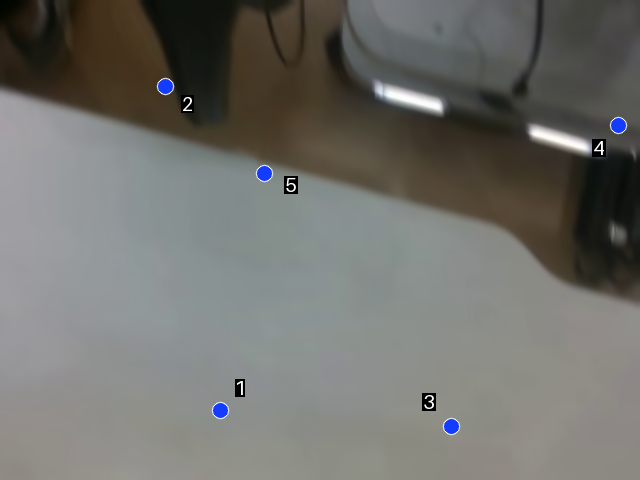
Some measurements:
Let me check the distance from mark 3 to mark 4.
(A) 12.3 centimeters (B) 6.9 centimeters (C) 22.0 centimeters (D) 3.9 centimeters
C
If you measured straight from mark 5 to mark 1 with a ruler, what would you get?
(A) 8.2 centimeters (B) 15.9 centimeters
B
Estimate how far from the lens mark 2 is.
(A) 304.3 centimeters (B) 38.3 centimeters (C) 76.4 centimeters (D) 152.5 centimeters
B
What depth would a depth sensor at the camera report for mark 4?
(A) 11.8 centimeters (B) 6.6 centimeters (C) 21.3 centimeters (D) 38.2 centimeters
D
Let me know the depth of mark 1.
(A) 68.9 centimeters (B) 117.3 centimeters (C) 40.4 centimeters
C
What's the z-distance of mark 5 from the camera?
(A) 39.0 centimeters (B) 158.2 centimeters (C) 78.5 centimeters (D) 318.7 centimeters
A
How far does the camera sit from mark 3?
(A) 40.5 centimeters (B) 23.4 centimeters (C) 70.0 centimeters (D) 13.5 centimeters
A
